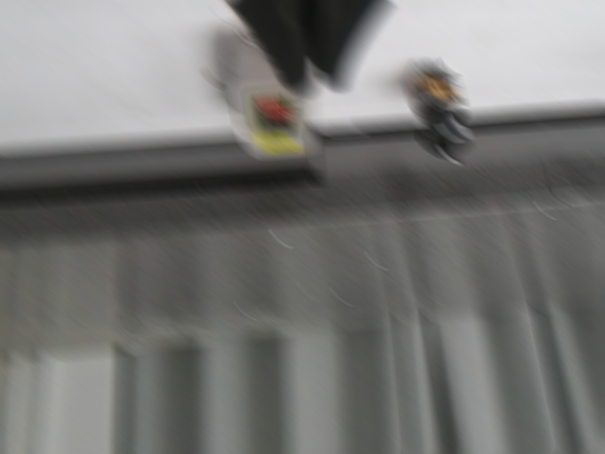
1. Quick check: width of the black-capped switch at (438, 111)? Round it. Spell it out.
Three centimetres
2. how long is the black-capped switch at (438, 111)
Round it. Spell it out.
Seven centimetres
